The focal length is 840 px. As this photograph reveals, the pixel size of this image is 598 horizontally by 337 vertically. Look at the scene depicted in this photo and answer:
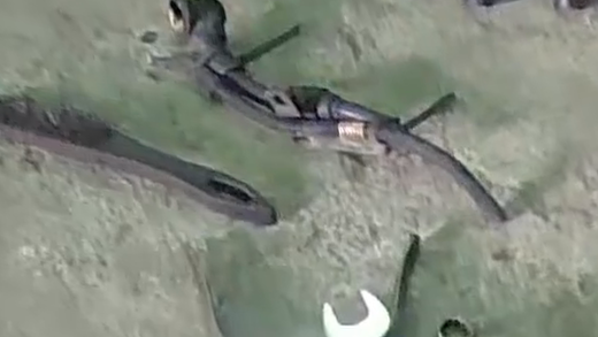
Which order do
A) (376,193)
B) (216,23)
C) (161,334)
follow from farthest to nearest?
(216,23) > (376,193) > (161,334)

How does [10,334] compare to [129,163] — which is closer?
[10,334]

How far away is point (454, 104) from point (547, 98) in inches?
2.67

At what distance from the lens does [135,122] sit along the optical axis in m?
0.627

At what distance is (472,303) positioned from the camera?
1.664ft

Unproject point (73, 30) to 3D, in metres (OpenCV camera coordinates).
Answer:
(-0.191, -0.116, 0.705)

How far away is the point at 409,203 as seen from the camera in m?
0.561

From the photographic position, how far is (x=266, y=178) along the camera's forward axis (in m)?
0.568

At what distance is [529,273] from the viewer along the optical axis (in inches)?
20.31

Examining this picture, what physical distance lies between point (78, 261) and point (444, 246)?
0.237 metres

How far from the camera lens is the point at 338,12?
0.673 meters

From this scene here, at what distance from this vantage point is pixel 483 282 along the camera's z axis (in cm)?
51.4

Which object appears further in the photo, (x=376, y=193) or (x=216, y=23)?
(x=216, y=23)

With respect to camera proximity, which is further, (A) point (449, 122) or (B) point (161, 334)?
(A) point (449, 122)

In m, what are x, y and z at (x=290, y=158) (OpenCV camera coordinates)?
(-0.006, -0.007, 0.587)

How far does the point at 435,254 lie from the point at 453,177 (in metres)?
0.053

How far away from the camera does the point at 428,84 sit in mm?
635

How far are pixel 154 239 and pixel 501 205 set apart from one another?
22.9 centimetres

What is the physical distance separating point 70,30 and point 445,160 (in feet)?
1.129

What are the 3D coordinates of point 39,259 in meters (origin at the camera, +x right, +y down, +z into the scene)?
(-0.170, 0.060, 0.551)

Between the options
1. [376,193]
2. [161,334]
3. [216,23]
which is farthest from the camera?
[216,23]

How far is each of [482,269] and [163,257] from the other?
7.93 inches

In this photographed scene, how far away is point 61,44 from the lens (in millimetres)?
688
